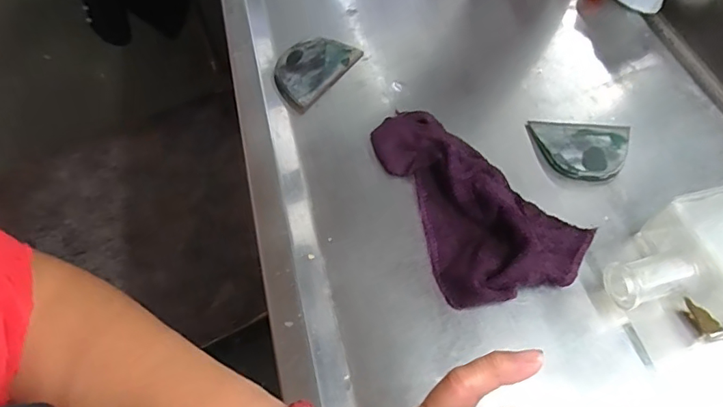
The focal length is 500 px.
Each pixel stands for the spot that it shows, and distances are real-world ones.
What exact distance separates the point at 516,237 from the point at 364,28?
0.922ft

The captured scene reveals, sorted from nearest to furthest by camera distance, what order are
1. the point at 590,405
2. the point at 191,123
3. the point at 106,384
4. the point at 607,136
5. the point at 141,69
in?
the point at 106,384 < the point at 590,405 < the point at 607,136 < the point at 191,123 < the point at 141,69

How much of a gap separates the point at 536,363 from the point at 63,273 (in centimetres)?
25.6

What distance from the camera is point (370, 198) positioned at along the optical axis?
0.397m

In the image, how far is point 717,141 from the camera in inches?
17.08

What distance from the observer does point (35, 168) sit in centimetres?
118.0

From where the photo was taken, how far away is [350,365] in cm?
32.7

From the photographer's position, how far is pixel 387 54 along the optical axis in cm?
49.5

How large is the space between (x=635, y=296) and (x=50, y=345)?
0.341m

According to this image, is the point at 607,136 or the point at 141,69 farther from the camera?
the point at 141,69

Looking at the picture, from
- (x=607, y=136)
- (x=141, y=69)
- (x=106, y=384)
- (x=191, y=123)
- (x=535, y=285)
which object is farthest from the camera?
(x=141, y=69)

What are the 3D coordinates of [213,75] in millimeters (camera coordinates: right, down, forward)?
(-408, -354, 1391)

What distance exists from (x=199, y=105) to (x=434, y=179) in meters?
0.974

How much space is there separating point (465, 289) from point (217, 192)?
82.0 centimetres

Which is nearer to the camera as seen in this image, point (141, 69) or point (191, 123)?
point (191, 123)

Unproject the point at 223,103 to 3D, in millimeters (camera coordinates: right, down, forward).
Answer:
(-332, -240, 1208)

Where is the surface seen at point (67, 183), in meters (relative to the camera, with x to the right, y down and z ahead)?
(-0.646, -0.044, 1.110)

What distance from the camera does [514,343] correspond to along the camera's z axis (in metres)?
0.333

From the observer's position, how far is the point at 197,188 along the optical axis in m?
1.081

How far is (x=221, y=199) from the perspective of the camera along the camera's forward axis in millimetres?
1058

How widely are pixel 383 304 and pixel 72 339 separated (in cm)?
18.8

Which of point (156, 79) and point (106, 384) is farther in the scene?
point (156, 79)

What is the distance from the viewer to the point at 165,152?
3.920ft
